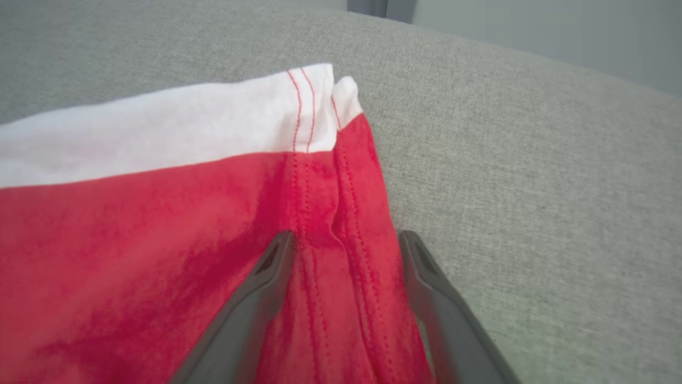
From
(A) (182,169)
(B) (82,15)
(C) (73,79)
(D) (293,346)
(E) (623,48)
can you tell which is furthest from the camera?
(E) (623,48)

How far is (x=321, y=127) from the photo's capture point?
11.0cm

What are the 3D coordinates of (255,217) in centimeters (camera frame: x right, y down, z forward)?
(-3.2, 0.2, 9.8)

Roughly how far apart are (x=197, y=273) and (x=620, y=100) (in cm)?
20.5

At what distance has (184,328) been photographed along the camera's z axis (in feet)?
0.27

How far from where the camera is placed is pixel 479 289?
3.49 inches

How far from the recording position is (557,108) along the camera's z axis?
11.9cm

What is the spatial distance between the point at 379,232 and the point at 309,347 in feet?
0.14

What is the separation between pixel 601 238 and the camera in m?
0.10

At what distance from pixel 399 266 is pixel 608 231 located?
0.273 ft

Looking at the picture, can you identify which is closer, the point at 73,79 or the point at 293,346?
the point at 293,346

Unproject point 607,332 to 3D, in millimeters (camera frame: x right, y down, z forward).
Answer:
(90, 40, 84)

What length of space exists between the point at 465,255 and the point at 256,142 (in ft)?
0.30

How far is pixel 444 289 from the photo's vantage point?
75 millimetres

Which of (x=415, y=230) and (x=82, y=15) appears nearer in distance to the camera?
(x=415, y=230)

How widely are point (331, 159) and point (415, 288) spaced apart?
2.30 inches

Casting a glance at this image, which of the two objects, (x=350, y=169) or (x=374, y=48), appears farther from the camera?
(x=374, y=48)

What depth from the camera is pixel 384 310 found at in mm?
85

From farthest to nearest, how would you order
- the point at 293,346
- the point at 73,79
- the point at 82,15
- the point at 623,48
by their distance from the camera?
1. the point at 623,48
2. the point at 82,15
3. the point at 73,79
4. the point at 293,346

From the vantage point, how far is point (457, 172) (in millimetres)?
105

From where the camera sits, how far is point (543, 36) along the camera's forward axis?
1.179 ft

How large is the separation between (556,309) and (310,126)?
0.11 metres

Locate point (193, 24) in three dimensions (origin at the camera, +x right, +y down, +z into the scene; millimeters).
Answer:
(-80, -102, 139)
